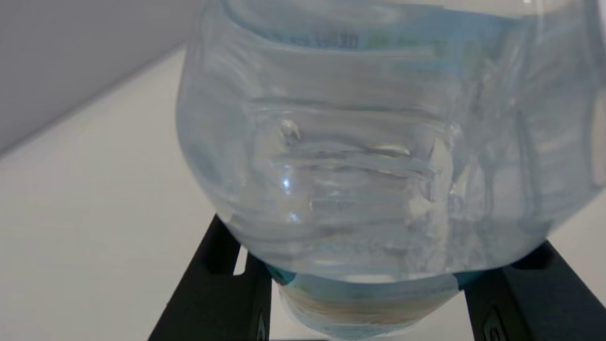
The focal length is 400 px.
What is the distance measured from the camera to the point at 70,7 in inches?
12.45

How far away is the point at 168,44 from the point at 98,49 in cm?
6.4

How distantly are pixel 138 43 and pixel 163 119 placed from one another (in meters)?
0.08

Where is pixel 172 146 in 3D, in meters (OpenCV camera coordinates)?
(-0.103, -0.019, 0.323)

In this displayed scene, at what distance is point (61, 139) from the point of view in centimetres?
34.5

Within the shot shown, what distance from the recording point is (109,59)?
0.36m

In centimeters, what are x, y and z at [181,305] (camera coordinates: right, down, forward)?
(-2.4, 2.7, 8.1)

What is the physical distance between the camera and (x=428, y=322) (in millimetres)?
213

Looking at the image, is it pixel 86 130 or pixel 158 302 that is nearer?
pixel 158 302

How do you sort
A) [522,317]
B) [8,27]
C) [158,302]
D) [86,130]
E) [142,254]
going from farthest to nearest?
[86,130]
[8,27]
[142,254]
[158,302]
[522,317]

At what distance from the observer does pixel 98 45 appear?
34.5 cm

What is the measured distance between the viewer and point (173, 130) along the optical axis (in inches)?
13.16

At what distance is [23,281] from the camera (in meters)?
0.27

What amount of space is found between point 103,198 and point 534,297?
0.29m

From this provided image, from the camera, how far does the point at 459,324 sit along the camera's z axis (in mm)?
210

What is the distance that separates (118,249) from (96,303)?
0.118 ft

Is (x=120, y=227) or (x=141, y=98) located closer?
(x=120, y=227)

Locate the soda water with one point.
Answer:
(399,143)
